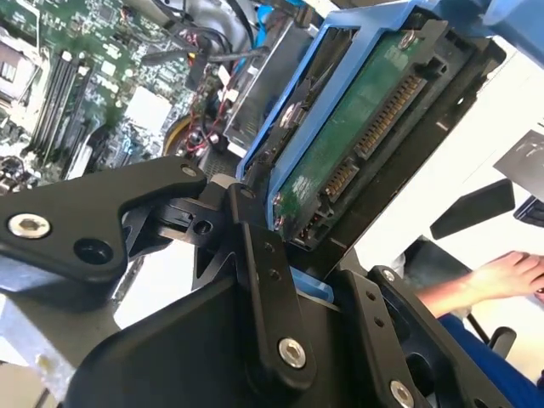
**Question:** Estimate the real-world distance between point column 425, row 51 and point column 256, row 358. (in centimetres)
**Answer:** 8

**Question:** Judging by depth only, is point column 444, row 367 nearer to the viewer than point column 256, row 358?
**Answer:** No.

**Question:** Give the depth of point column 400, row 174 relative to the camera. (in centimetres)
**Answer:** 9

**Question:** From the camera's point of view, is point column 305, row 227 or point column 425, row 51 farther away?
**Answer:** point column 305, row 227

